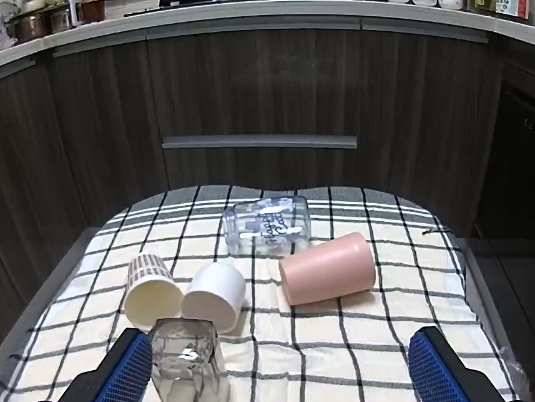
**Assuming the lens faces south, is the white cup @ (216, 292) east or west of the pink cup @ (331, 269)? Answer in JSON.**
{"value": "east"}

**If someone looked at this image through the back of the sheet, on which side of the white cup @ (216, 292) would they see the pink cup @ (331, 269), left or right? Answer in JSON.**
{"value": "left"}

